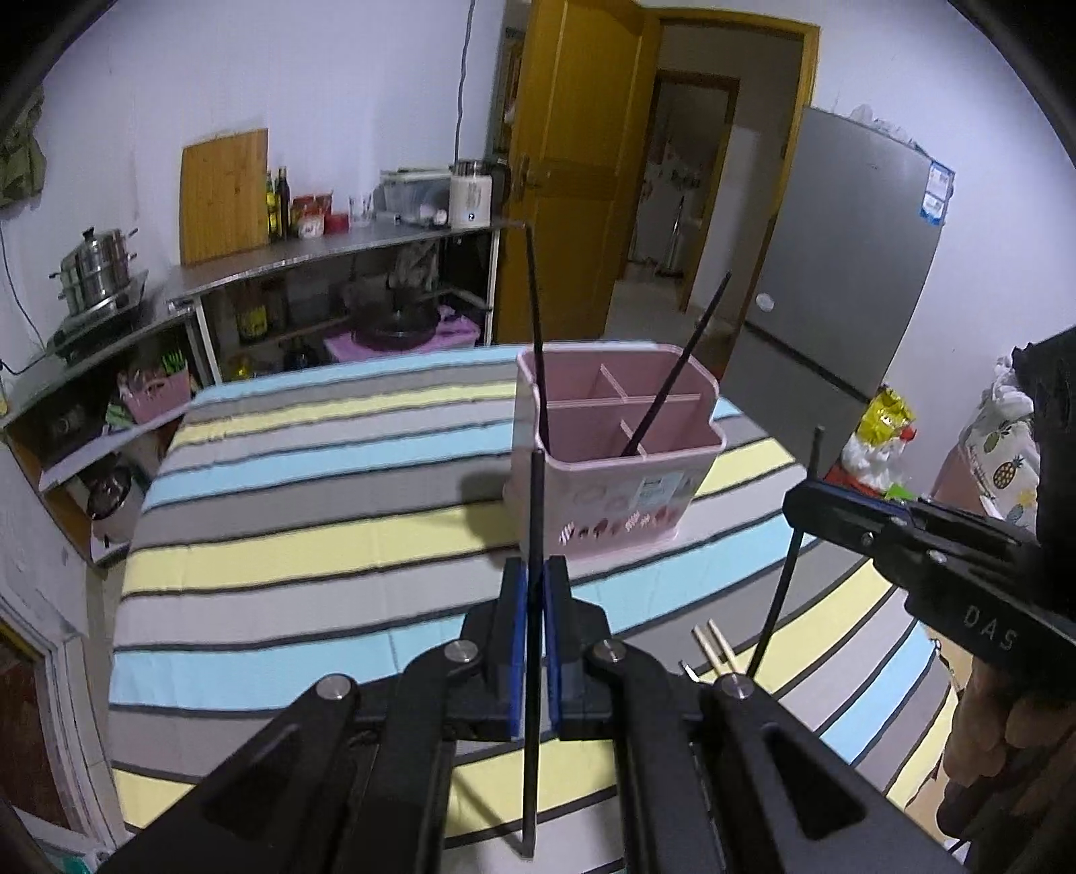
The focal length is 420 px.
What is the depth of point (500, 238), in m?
1.315
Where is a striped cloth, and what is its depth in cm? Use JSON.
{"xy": [327, 523], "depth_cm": 31.4}
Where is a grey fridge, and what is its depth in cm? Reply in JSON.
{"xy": [834, 296], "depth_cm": 86.6}
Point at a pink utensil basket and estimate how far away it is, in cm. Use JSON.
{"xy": [606, 502], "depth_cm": 28.7}
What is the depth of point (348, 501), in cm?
33.4
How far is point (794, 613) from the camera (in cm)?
29.6
